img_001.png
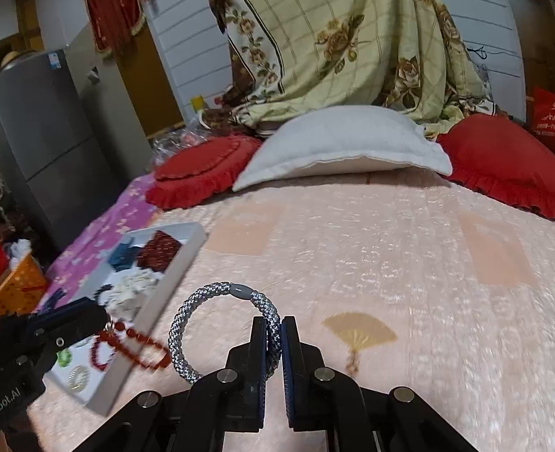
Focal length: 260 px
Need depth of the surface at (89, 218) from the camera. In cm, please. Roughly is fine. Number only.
125
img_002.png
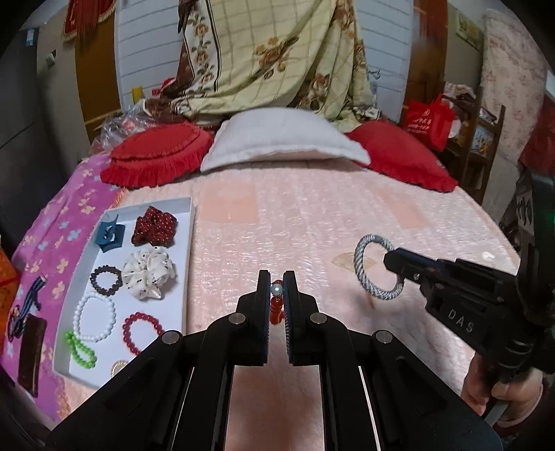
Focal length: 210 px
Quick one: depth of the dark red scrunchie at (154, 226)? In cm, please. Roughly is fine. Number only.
32
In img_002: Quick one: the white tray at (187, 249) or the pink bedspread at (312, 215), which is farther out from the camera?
pink bedspread
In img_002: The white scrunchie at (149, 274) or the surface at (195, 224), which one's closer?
white scrunchie at (149, 274)
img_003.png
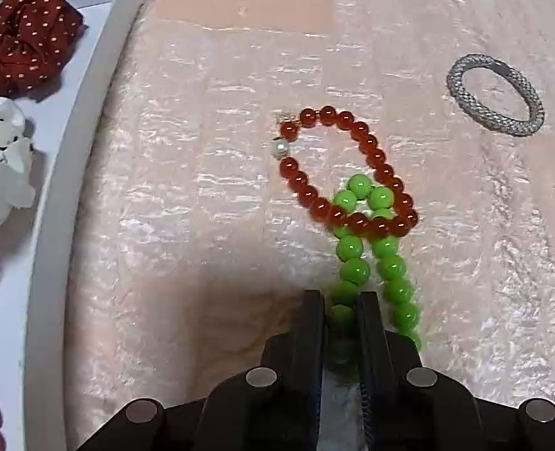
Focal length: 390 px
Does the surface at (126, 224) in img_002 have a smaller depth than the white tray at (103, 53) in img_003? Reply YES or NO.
NO
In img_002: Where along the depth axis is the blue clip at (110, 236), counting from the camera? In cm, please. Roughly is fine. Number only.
31
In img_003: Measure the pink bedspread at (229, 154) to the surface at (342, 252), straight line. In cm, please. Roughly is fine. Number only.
6
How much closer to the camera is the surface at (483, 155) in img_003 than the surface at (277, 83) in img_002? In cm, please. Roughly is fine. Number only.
63
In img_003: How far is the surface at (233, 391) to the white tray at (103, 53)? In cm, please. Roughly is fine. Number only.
16
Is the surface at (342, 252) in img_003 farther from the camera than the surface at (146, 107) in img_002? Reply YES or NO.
NO
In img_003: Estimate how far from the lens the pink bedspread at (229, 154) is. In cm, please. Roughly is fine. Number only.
16
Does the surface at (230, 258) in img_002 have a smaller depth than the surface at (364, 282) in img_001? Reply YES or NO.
NO
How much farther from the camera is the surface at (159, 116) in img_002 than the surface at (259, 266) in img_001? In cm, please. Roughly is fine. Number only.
40
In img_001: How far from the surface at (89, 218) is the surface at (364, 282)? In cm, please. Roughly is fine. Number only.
158
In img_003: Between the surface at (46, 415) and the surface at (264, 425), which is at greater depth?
surface at (46, 415)
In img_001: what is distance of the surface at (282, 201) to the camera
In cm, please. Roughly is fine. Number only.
47
